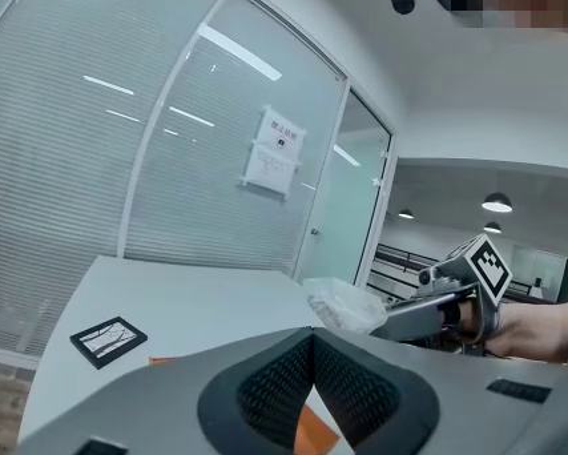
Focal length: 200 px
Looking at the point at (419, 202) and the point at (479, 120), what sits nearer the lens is the point at (479, 120).
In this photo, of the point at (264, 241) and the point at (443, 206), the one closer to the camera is the point at (264, 241).
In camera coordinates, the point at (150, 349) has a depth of 0.40 m.
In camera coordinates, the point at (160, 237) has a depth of 0.94 m.
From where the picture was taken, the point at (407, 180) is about 4.42 m away.
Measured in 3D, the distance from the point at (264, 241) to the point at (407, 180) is 4.70 m.
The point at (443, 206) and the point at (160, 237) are 5.95 m apart.
